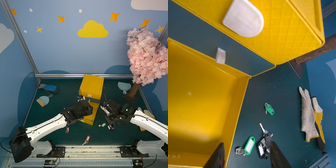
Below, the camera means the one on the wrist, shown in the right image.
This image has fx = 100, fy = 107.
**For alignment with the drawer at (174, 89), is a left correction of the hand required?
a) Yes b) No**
a)

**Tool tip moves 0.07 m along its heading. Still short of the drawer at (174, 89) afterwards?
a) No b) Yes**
b)

